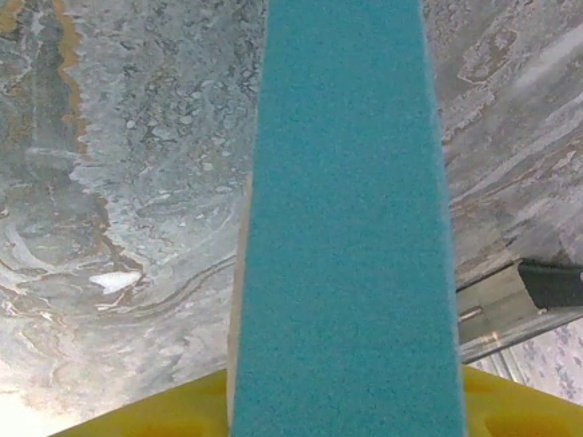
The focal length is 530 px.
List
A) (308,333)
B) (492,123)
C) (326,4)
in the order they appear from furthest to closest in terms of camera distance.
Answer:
(492,123), (326,4), (308,333)

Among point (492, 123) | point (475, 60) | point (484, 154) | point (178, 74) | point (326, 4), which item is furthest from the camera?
point (484, 154)

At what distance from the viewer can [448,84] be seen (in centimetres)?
15.3

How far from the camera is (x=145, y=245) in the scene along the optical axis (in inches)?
7.61

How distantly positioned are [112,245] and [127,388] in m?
0.238

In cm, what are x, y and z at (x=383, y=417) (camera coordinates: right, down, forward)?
(1.1, 2.3, 6.1)

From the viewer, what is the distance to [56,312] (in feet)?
0.746

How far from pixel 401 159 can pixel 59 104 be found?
0.083m

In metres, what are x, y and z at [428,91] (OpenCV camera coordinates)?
(0.021, -0.019, 0.076)

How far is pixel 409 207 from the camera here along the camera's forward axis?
0.070m

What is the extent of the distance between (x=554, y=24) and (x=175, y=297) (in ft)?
0.632

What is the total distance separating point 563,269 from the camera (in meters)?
0.465

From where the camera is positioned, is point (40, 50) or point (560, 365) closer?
point (40, 50)

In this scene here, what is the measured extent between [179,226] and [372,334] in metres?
0.133

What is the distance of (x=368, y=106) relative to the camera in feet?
0.252

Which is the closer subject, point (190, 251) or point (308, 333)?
point (308, 333)

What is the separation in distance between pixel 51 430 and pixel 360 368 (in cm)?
46.3

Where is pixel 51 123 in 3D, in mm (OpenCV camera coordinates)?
(-55, -22, 124)

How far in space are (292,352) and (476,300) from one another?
0.378 m

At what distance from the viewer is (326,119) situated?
3.02 inches

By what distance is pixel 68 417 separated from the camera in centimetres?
42.3

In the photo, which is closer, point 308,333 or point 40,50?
point 308,333

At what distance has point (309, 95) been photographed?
79mm
